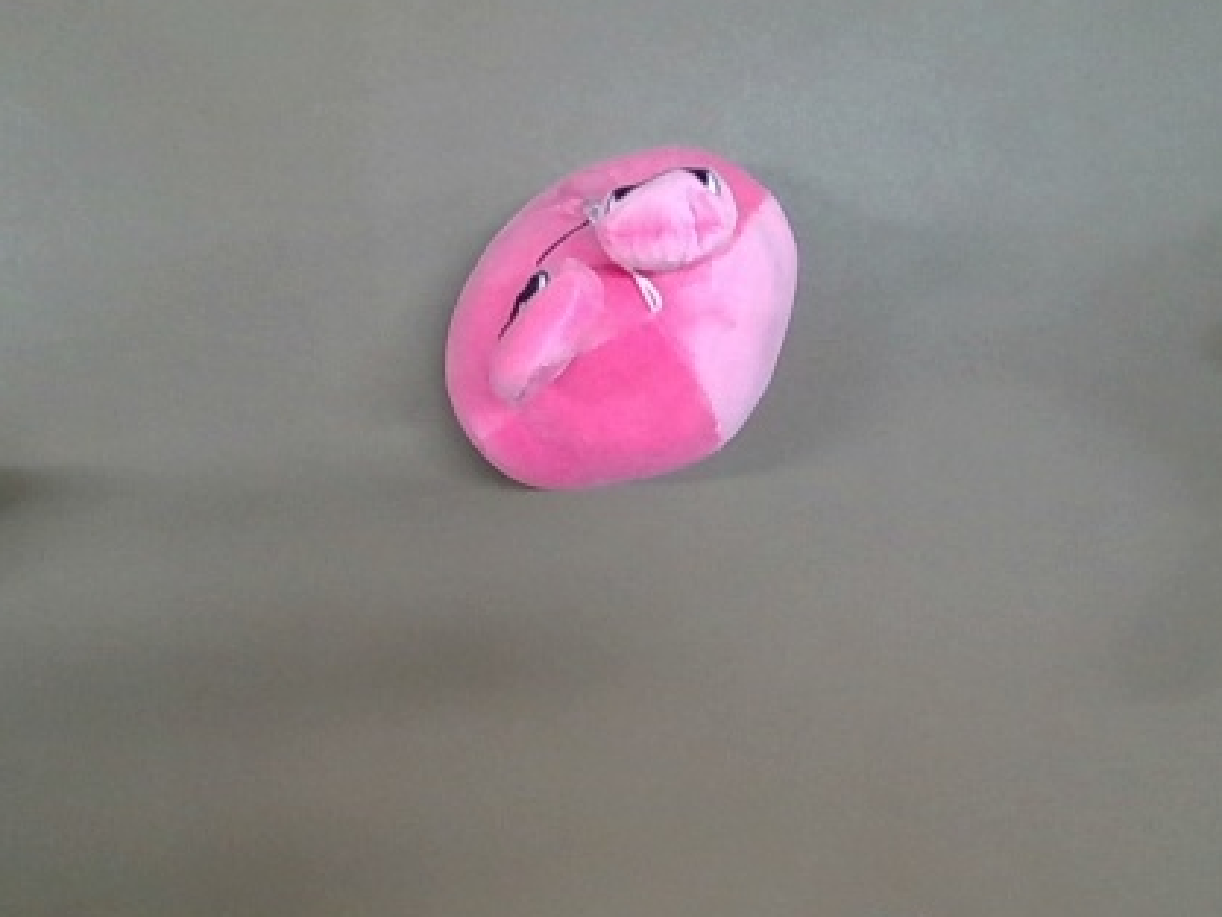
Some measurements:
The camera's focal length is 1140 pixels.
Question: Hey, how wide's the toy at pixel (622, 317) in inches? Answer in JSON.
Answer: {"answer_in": 6.9}

